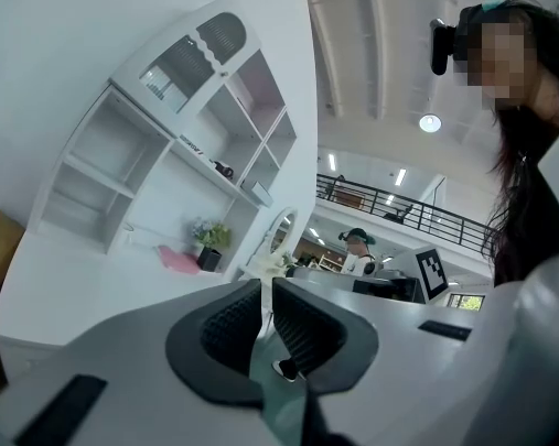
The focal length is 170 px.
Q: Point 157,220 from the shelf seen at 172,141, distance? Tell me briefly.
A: Around 49.7 centimeters.
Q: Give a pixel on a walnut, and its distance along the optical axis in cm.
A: I can't spot any walnut.
